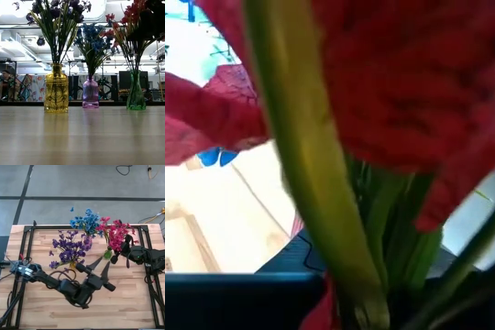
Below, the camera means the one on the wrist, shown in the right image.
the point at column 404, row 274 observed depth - 6.1 centimetres
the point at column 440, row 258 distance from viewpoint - 6.5 centimetres
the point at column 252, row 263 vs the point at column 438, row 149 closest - the point at column 438, row 149
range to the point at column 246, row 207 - 42.4 centimetres
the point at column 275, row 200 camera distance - 45.2 centimetres
